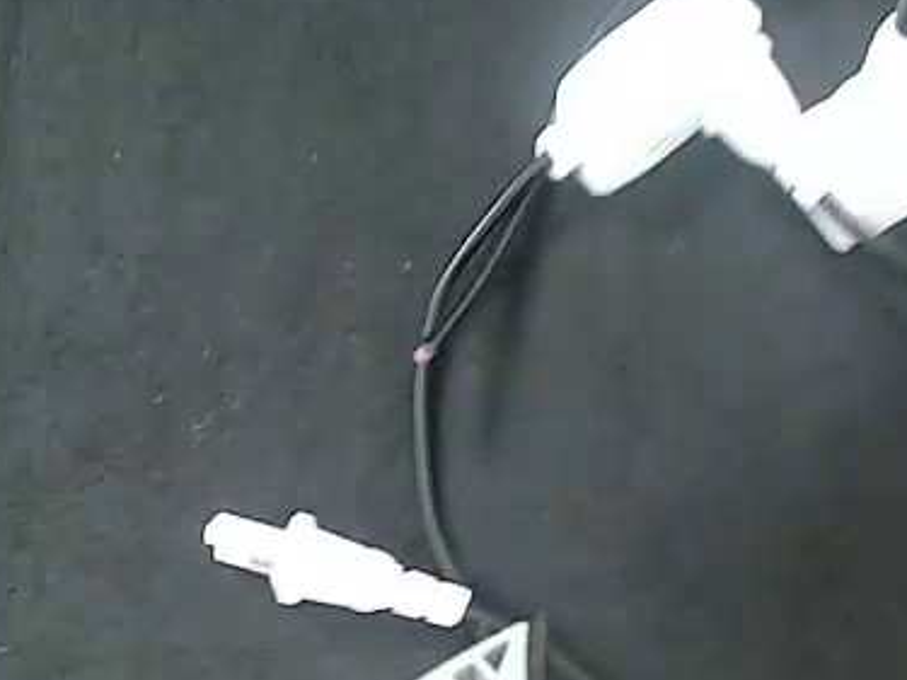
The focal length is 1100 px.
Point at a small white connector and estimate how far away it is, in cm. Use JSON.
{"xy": [313, 565], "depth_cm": 22.3}
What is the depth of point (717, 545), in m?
0.252
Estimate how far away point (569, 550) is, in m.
0.247
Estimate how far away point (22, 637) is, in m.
0.228
